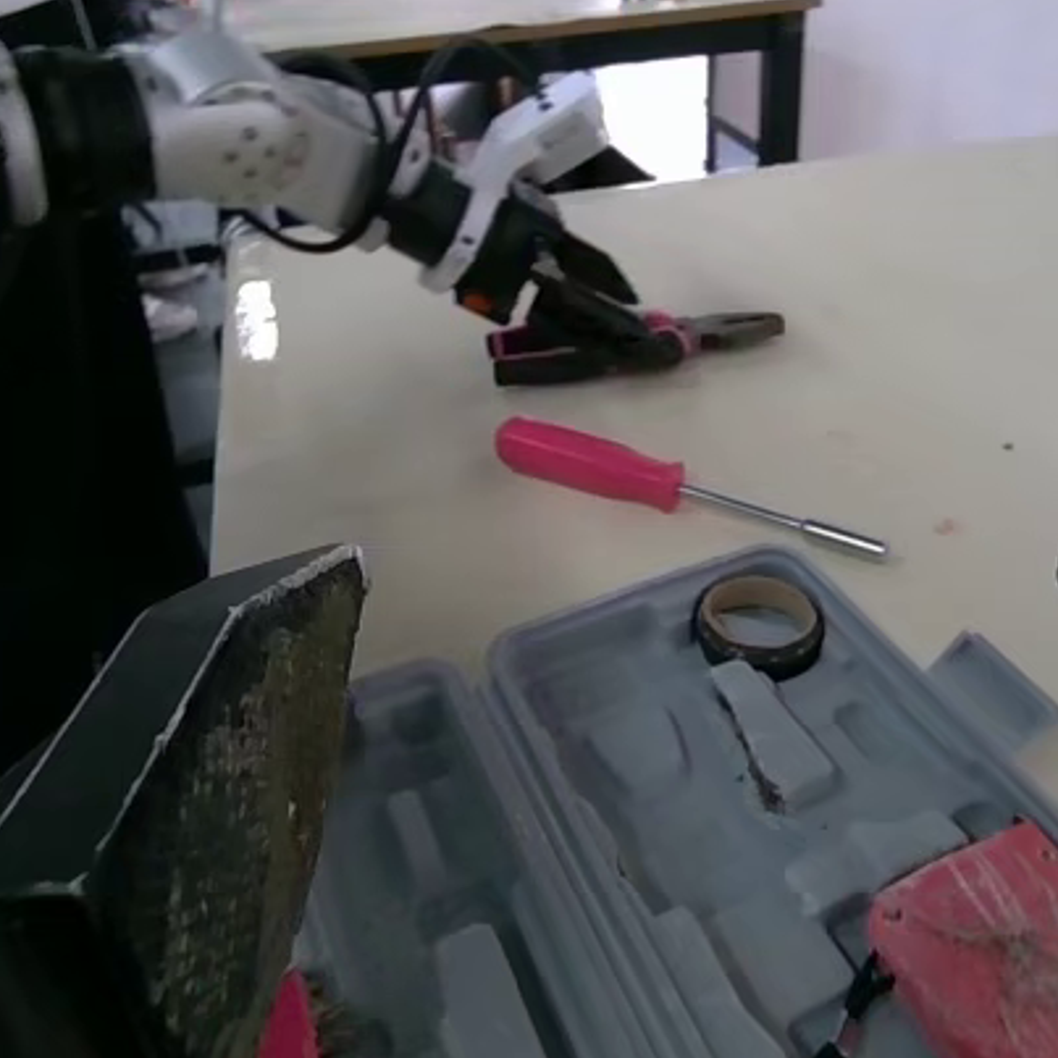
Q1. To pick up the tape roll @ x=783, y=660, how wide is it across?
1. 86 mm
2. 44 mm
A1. 2

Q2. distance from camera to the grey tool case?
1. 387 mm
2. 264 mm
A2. 2

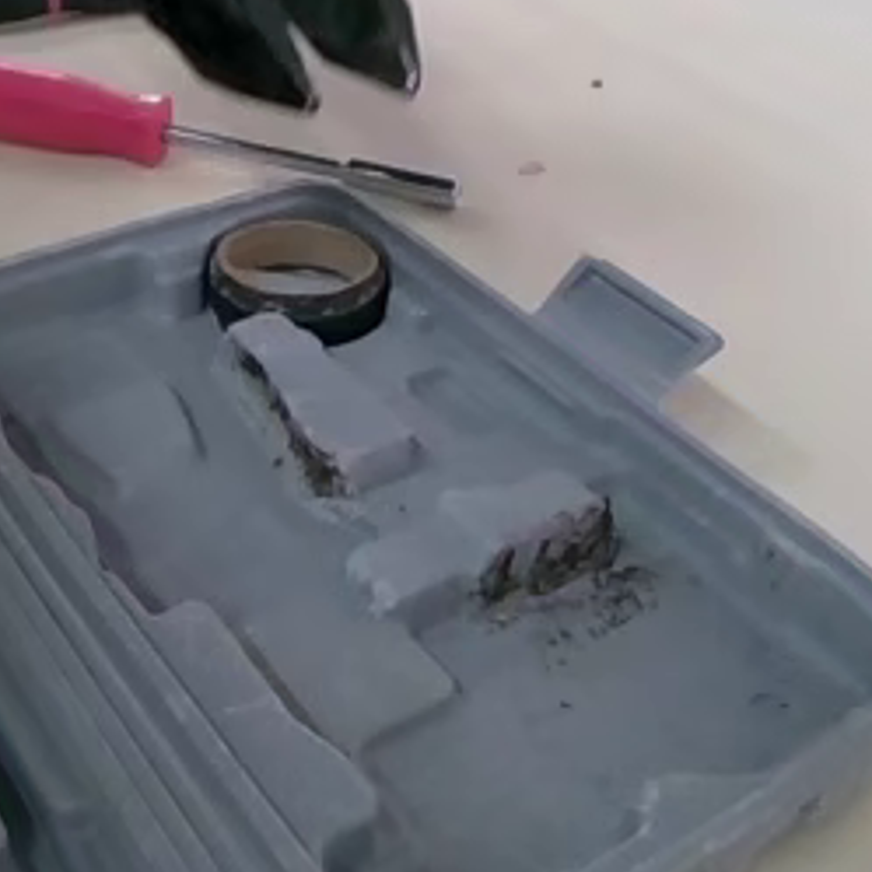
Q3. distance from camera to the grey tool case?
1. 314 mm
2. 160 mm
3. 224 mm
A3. 3

